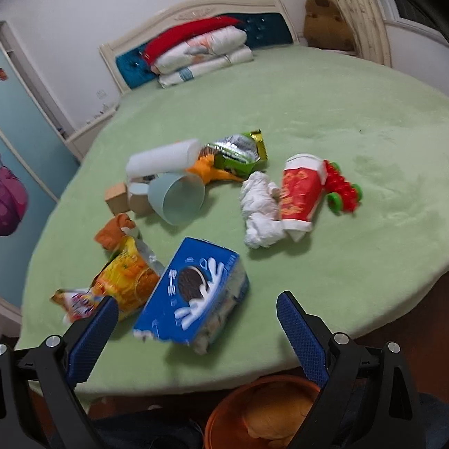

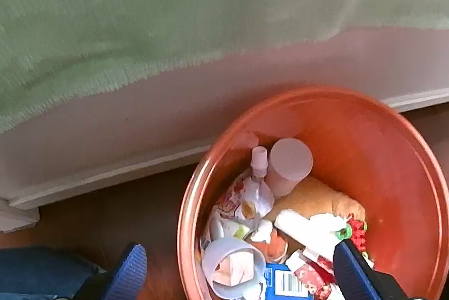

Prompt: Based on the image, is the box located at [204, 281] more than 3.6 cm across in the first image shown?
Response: yes

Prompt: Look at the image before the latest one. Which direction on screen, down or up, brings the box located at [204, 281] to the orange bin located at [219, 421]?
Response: down

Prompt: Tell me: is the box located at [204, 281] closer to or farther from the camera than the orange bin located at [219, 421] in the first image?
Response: closer

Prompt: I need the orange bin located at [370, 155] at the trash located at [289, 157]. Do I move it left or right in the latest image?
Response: left

